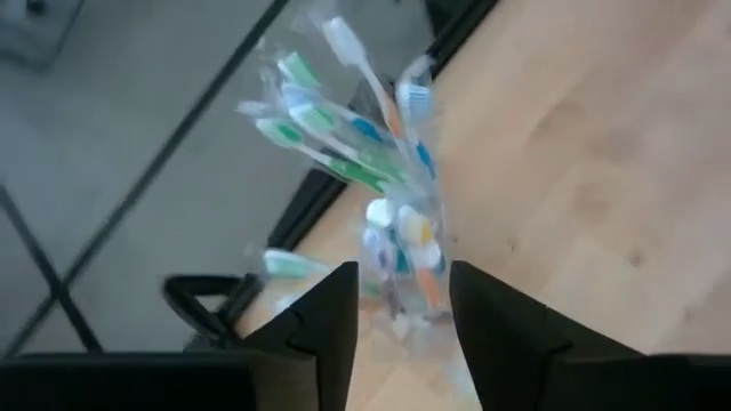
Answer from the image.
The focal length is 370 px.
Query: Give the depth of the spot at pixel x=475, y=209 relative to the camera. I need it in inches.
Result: 13.5 inches
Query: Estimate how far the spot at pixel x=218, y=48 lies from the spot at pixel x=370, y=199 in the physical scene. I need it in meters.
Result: 1.531 meters
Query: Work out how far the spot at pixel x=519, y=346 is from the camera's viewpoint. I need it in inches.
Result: 2.6 inches
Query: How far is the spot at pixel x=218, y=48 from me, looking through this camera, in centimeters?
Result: 158.4 centimeters
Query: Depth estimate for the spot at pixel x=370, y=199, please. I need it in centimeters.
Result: 37.6 centimeters
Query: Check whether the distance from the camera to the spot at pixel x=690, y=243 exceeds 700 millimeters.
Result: no
